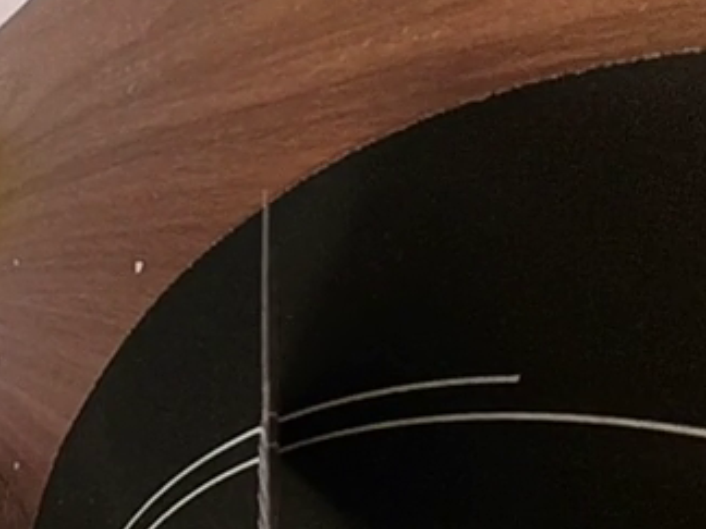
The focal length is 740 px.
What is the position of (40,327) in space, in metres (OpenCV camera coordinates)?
(-0.116, 0.023, 0.258)

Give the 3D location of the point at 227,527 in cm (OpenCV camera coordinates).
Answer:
(-2.8, 6.0, 15.9)

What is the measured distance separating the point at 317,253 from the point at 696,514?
0.087 m

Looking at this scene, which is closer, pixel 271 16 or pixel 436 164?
pixel 436 164

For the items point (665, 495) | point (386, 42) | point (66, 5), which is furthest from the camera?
point (66, 5)

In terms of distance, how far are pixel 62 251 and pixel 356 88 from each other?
5.79 inches

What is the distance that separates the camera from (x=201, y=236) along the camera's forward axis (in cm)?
18.4

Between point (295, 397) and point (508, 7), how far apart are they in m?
0.085

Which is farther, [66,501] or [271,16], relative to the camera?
[66,501]

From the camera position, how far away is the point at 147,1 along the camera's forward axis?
22.5 centimetres

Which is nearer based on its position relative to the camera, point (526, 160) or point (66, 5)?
point (526, 160)

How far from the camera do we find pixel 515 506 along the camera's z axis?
10.8cm

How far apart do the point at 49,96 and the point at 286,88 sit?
0.163 m

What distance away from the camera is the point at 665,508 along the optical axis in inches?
3.58

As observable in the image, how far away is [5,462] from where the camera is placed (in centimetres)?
27.5

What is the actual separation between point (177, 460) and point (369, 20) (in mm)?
113

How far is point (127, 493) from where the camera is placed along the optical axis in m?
0.193

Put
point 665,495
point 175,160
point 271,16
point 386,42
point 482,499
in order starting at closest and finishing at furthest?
1. point 665,495
2. point 482,499
3. point 386,42
4. point 271,16
5. point 175,160

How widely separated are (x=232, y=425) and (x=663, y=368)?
9.9 centimetres

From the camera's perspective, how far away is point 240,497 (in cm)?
15.6

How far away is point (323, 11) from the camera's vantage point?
0.159 m

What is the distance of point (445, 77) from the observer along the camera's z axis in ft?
0.434

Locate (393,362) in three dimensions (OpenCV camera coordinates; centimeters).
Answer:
(0.7, 1.7, 13.0)
